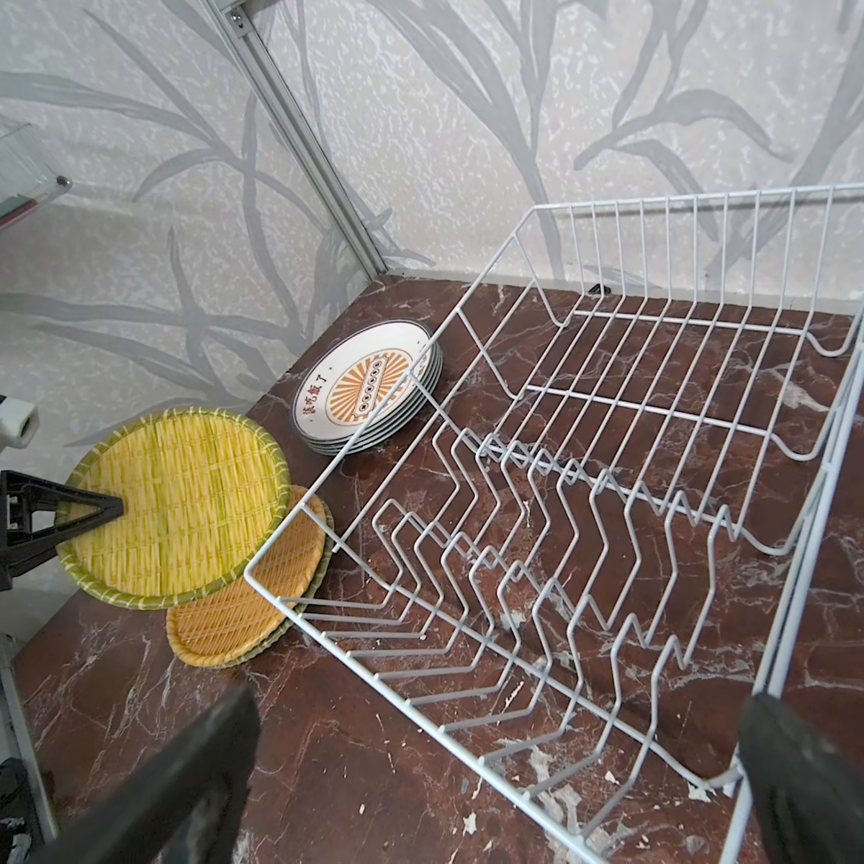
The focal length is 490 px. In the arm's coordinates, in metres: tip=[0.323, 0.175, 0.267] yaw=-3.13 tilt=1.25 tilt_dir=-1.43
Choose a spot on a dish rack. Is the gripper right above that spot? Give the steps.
Dish rack: pixel (582, 541)
Spot straight below the gripper: (660, 858)
Error right in the image: about -0.020 m
Error up in the image: about 0.190 m
Image right, in the arm's axes = (cos(yaw), sin(yaw)) = (cos(-3.13), sin(-3.13)) = (-1.000, -0.012)
Image up, in the arm's axes = (-sin(yaw), cos(yaw)) = (0.012, -1.000)
Move = error right * image right + error up * image up = -0.020 * (-1.000, -0.012) + 0.190 * (0.012, -1.000) = (0.022, -0.190) m
Goal = tip + move = (0.323, 0.175) + (0.022, -0.190) = (0.345, -0.015) m
Distance to move = sqrt(0.022^2 + (-0.190)^2) = 0.191 m
Lined up (within 0.02 m)? 0.191 >= 0.02, so no
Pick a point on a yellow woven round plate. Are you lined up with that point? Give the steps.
Yellow woven round plate: pixel (194, 466)
Spot straight below the gripper: (660, 858)
Error right in the image: about -0.345 m
Error up in the image: about 0.259 m
Image right, in the arm's axes = (cos(yaw), sin(yaw)) = (cos(-3.13), sin(-3.13)) = (-1.000, -0.012)
Image up, in the arm's axes = (-sin(yaw), cos(yaw)) = (0.012, -1.000)
Move = error right * image right + error up * image up = -0.345 * (-1.000, -0.012) + 0.259 * (0.012, -1.000) = (0.348, -0.255) m
Goal = tip + move = (0.323, 0.175) + (0.348, -0.255) = (0.671, -0.080) m
Distance to move = sqrt(0.348^2 + (-0.255)^2) = 0.431 m
Lined up (within 0.02 m)? 0.431 >= 0.02, so no
